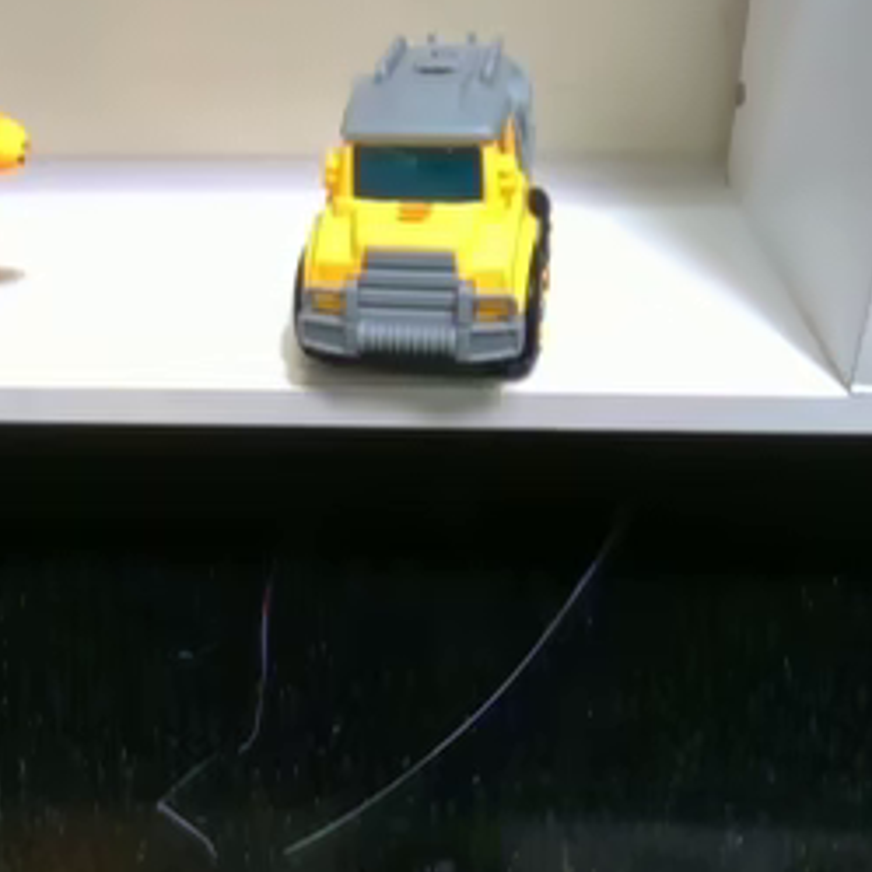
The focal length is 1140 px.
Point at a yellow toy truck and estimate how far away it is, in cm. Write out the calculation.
Location: (425, 267)
Edges: (414, 364), (442, 43)
Size in the image = sqrt((442 - 414)^2 + (364 - 43)^2) = 322 px
Actual size: about 7.8 cm
Depth = focal length * actual size / size in the image = 1140 * 7.8 / 322 = 27.6 cm
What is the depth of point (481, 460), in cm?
45.7
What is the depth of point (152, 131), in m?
0.462
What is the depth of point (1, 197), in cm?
42.7
